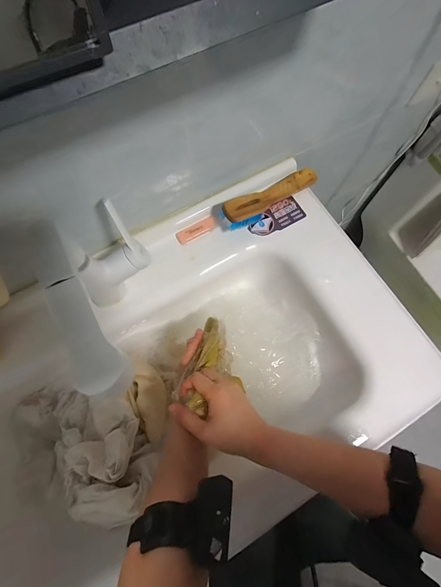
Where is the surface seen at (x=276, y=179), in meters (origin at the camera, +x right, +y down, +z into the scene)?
(0.111, -0.228, 0.588)

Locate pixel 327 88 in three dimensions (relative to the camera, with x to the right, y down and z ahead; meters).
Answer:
(0.196, -0.376, 0.540)

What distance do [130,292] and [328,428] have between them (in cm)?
42.2

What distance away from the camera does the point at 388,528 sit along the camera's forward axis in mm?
285

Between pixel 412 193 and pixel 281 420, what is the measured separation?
0.835 meters

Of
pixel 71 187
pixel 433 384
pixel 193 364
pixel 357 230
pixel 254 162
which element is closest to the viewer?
pixel 71 187

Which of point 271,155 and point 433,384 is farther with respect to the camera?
point 271,155

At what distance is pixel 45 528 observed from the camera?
477 mm

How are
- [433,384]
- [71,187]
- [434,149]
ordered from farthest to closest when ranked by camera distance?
[434,149] > [433,384] > [71,187]

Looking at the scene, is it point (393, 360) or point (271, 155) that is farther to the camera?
point (271, 155)

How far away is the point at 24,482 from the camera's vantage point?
48.7 centimetres

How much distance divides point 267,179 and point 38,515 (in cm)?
71.3

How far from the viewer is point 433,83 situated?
0.625m

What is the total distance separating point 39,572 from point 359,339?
2.059 ft

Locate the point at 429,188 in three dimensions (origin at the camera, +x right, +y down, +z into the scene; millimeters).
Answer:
(619, -311, 875)

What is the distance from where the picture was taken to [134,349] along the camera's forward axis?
52.1 centimetres

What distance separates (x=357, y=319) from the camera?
0.519 m

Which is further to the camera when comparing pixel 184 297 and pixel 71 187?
pixel 184 297

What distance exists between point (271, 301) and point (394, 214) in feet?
2.412

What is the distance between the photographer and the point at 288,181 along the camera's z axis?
561 millimetres

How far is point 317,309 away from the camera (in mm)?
539

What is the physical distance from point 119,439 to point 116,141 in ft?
1.376

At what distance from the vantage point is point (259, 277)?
58.6 cm
